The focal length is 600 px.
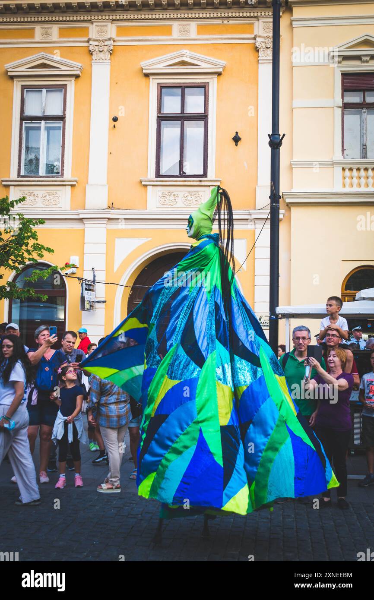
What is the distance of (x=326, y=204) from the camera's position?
13672mm

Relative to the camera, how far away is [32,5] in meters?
14.5

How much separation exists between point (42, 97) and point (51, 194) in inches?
97.3

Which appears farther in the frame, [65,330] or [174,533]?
[65,330]

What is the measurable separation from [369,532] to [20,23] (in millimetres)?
14191

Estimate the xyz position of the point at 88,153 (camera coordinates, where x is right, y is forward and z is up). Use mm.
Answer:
(-2381, 14461, 3542)

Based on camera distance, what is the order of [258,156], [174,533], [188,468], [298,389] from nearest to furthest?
[188,468] < [174,533] < [298,389] < [258,156]

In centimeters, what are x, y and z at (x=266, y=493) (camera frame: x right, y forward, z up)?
(59, 440, -143)

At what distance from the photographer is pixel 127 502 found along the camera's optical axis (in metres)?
6.29

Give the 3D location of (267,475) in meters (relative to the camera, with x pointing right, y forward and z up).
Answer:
(0.60, 4.45, -1.30)

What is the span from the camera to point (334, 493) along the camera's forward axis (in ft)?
23.0

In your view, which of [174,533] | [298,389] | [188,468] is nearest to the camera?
[188,468]

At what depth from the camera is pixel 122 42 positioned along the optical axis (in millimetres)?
14516

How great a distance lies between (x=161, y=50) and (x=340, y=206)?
5738 millimetres

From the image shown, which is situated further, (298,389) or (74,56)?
(74,56)

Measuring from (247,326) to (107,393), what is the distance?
96.0 inches

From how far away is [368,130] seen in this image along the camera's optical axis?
552 inches

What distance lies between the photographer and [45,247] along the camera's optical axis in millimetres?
11016

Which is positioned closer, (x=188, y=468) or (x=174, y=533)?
(x=188, y=468)

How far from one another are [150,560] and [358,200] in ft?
35.4

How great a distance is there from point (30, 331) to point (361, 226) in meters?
8.27

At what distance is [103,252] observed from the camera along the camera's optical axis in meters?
14.3

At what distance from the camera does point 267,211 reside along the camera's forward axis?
1372 cm
